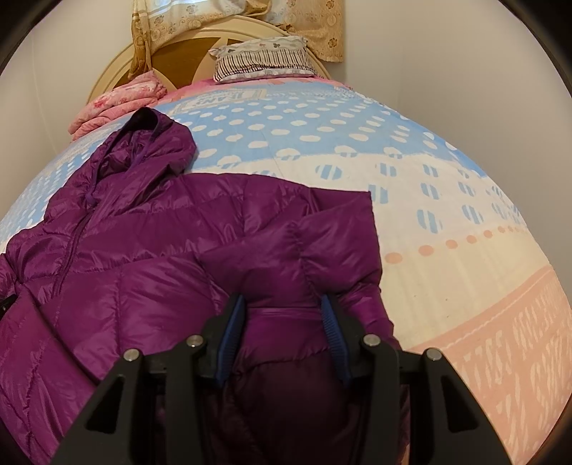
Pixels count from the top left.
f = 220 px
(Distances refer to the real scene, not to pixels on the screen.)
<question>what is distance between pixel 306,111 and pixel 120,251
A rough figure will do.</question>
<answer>around 0.42 meters</answer>
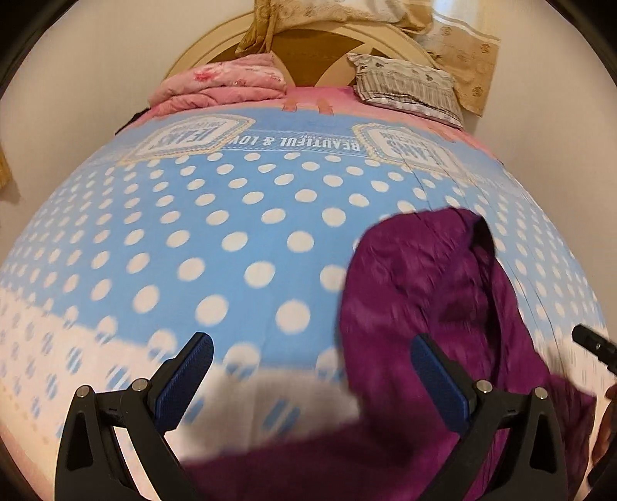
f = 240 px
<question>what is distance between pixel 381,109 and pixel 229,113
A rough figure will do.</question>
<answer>around 0.61 meters</answer>
